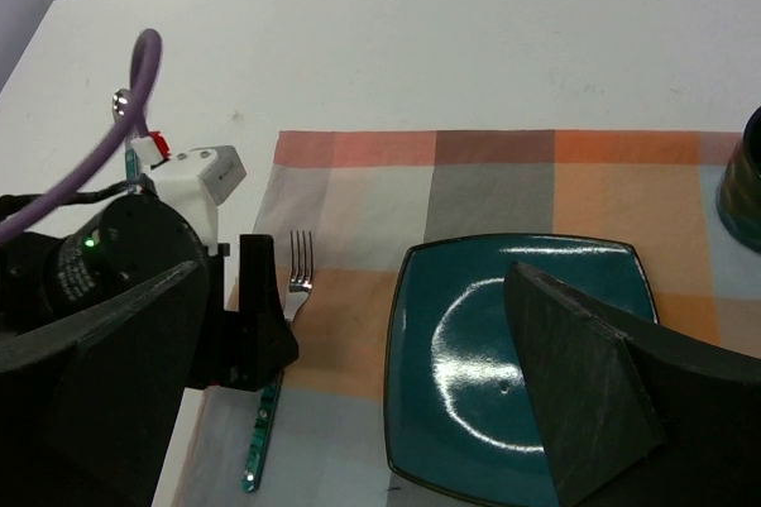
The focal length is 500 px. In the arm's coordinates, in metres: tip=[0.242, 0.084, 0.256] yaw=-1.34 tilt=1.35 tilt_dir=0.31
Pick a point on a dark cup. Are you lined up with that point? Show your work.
Dark cup: at (746, 194)
Where the gripper would land, going straight down: (468, 380)
Offset right in the image ~ 0.188 m
Offset up in the image ~ 0.099 m
Image right, in the arm's axes = (cos(yaw), sin(yaw)) = (cos(-1.34), sin(-1.34)) = (0.229, -0.973)
Image up, in the arm's axes = (-sin(yaw), cos(yaw)) = (0.973, 0.229)
Move = offset right * image right + offset up * image up = 0.188 * (0.229, -0.973) + 0.099 * (0.973, 0.229) = (0.139, -0.160) m
New position = tip + move = (0.242, 0.084) + (0.139, -0.160) = (0.381, -0.076) m
Distance to move = sqrt(0.139**2 + (-0.160)**2) = 0.212 m
Lined up (within 0.02 m)? 0.212 >= 0.02, so no
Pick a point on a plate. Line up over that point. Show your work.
Plate: at (458, 343)
Where the gripper would land, going straight down: (468, 380)
Offset right in the image ~ -0.005 m
Offset up in the image ~ 0.027 m
Image right, in the arm's axes = (cos(yaw), sin(yaw)) = (cos(-1.34), sin(-1.34)) = (0.229, -0.973)
Image up, in the arm's axes = (-sin(yaw), cos(yaw)) = (0.973, 0.229)
Move = offset right * image right + offset up * image up = -0.005 * (0.229, -0.973) + 0.027 * (0.973, 0.229) = (0.025, 0.011) m
New position = tip + move = (0.242, 0.084) + (0.025, 0.011) = (0.267, 0.095) m
Distance to move = sqrt(0.025**2 + 0.011**2) = 0.027 m
Lined up already (within 0.02 m)? 0.027 >= 0.02, so no
